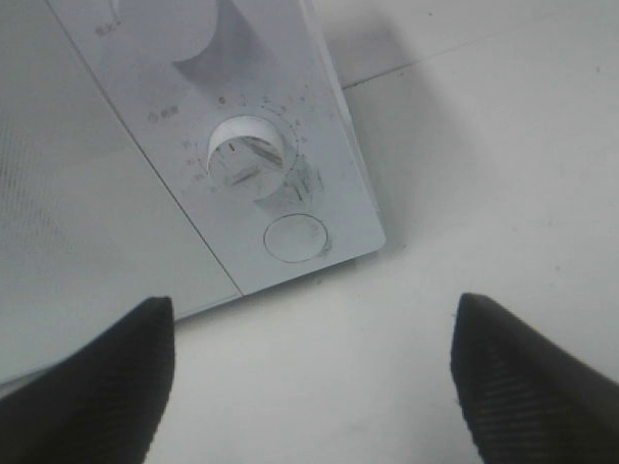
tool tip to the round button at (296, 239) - 16.4 centimetres
